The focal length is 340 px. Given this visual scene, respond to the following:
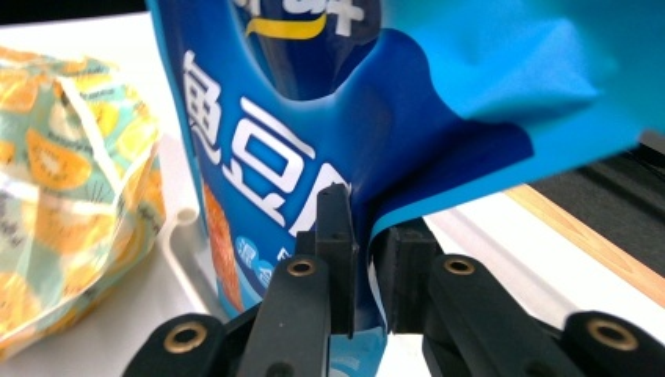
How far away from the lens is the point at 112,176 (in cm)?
23.4

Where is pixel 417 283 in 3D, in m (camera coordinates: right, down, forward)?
(0.019, 0.021, 0.076)

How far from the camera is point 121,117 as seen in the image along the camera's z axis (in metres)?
0.258

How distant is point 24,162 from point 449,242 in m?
0.299

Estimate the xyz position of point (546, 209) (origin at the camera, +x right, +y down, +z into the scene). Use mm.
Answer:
(231, 23, 365)

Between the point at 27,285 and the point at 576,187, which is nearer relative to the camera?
the point at 27,285

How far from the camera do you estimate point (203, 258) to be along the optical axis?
25.6cm

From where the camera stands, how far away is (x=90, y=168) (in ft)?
0.776

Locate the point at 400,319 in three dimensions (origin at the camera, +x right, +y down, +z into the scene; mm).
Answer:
(16, 30, 79)

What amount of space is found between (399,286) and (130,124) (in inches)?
9.81

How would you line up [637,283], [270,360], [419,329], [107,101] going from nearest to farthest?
[270,360]
[419,329]
[107,101]
[637,283]

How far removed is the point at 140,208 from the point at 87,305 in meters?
0.063

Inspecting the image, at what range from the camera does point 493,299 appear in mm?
60

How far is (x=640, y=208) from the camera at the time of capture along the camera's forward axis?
53.50 inches

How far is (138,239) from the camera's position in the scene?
21.7cm

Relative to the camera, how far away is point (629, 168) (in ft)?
5.022

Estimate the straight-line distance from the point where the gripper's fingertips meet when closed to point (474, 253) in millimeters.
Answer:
202

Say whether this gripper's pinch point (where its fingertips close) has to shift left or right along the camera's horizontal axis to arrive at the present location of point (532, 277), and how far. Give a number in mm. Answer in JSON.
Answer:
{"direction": "right", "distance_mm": 136}

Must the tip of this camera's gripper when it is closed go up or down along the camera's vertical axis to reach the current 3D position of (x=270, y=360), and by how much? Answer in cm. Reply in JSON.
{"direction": "down", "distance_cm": 1.8}

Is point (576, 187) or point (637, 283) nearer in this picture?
point (637, 283)

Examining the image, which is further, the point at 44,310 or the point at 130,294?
the point at 130,294

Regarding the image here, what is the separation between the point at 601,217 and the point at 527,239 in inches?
51.24

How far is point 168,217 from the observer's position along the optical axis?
0.918ft

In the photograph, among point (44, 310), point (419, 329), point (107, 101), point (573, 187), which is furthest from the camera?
point (573, 187)

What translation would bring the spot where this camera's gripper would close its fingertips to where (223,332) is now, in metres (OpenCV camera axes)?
(-0.027, 0.018, -0.055)

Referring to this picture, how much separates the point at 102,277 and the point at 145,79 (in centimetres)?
30.0

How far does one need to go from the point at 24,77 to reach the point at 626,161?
2.071m
